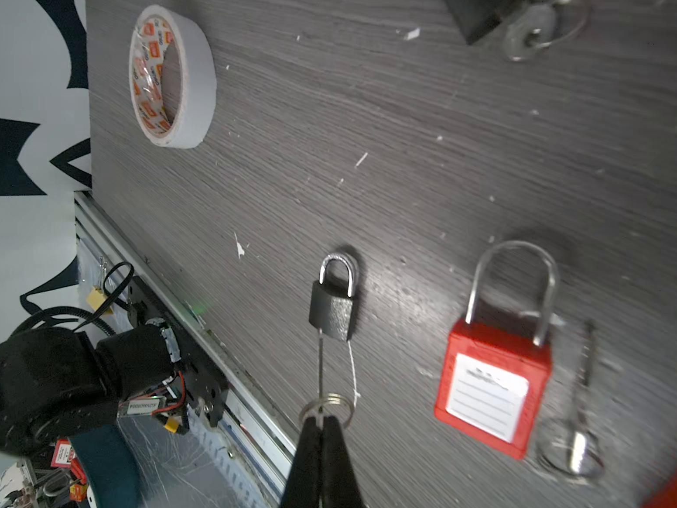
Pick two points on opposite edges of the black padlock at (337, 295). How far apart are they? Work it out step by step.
Actual span ~ 2.8 cm
Edge pixels: (312, 293), (355, 298)
Span in the image = sqrt((355 - 312)**2 + (298 - 293)**2) = 43 px
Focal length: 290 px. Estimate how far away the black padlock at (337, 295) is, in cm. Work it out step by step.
Depth = focal length * actual span / span in the image = 290 * 2.8 / 43 = 18.9 cm
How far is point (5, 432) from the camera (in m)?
0.212
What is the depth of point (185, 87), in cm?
21.3
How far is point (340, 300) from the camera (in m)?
0.178
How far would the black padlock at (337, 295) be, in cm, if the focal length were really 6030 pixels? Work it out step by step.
Depth = focal length * actual span / span in the image = 6030 * 2.8 / 43 = 392.7 cm
